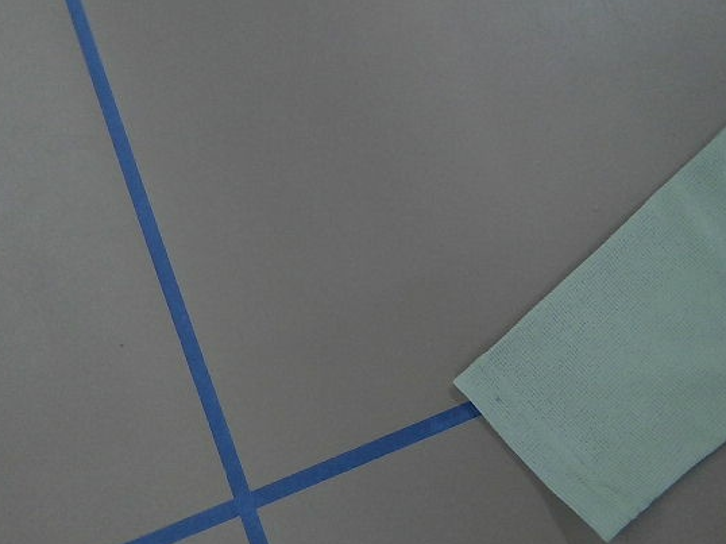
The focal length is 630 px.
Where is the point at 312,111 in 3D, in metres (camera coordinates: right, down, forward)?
(-0.032, -0.103, 0.400)

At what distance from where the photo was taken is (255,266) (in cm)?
38.6

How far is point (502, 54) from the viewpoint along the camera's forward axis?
39.8 cm

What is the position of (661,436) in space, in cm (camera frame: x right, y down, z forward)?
(16.8, 9.2, 35.1)

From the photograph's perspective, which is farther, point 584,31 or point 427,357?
point 584,31

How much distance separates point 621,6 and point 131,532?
1.443 ft

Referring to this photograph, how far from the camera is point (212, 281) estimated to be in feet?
1.27

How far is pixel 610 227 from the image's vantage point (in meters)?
0.38

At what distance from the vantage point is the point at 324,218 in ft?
1.27

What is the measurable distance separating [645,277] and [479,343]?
0.10 metres

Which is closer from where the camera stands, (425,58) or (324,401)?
(324,401)

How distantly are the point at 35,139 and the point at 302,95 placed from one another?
0.18m

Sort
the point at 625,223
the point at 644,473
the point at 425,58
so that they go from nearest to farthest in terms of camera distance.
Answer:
the point at 644,473, the point at 625,223, the point at 425,58

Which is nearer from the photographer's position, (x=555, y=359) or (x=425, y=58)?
(x=555, y=359)

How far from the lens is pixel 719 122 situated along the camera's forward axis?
38.1 centimetres

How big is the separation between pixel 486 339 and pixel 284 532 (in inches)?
6.30

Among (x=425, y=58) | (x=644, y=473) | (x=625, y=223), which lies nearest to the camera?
(x=644, y=473)

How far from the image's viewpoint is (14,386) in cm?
38.4

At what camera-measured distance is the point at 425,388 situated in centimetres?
36.7

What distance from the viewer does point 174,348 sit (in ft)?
1.25

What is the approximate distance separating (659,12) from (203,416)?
0.38 m

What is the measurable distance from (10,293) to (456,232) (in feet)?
0.92

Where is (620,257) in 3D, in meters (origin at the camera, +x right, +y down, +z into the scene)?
(0.152, -0.009, 0.370)
